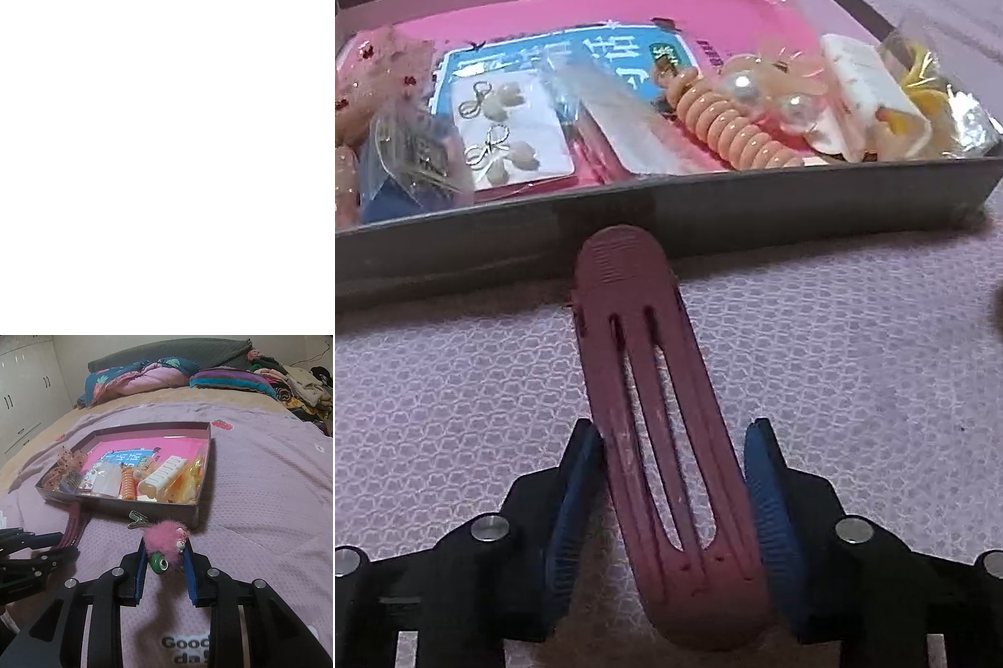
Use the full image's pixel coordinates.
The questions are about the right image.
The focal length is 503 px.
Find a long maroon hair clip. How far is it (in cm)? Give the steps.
Position in the image: (655, 399)
Edge pixels: (608, 456), (724, 423)
Size in the image = √((724 − 608)² + (456 − 423)²) = 121 px
Real size ≈ 2.8 cm
Distance = focal length × real size ÷ size in the image = 503 × 2.8 ÷ 121 = 11.6 cm
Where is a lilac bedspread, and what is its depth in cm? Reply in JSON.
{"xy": [346, 448], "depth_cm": 11.3}
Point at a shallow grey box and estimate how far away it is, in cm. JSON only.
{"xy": [507, 242], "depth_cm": 12.9}
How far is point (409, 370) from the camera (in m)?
0.128
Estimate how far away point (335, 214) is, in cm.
13.3
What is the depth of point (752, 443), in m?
0.113
